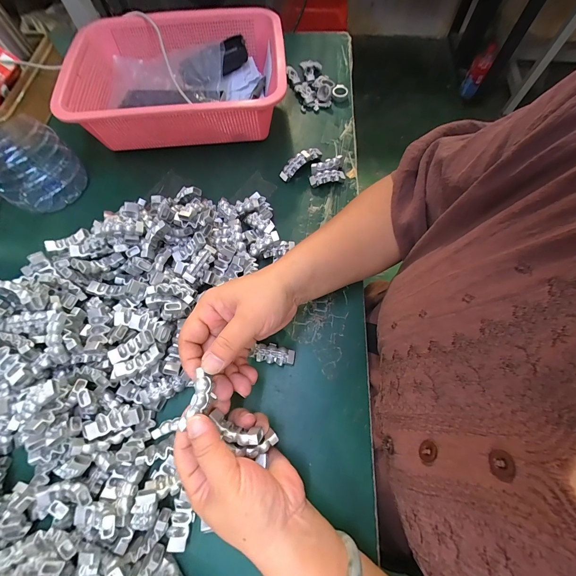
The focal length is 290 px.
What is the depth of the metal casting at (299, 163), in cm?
40.6
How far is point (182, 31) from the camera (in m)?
0.387
